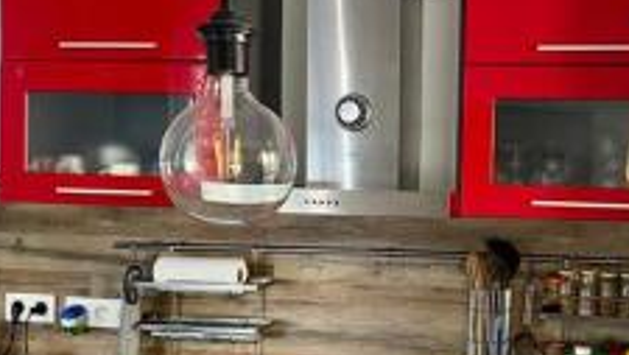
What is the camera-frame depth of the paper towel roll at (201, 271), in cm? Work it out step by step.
Edge pixels: (151, 267), (249, 271)
Physical size across the view ≈ 26.0 cm
Size in pixels = √((249 - 151)² + (271 - 267)²) = 98 px
Focal length ≈ 1070 px
Distance = focal length · physical size / size in pixels = 1070 · 26.0 / 98 = 283.9 cm
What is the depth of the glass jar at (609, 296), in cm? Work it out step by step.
Edge pixels: (609, 270), (608, 316)
Physical size across the view ≈ 11.7 cm
Size in pixels = √((609 - 608)² + (316 - 270)²) = 46 px
Distance = focal length · physical size / size in pixels = 1070 · 11.7 / 46 = 272.2 cm
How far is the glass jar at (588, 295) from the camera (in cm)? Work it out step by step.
Edge pixels: (588, 267), (587, 317)
Physical size across the view ≈ 12.6 cm
Size in pixels = √((588 - 587)² + (317 - 267)²) = 50 px
Distance = focal length · physical size / size in pixels = 1070 · 12.6 / 50 = 269.6 cm
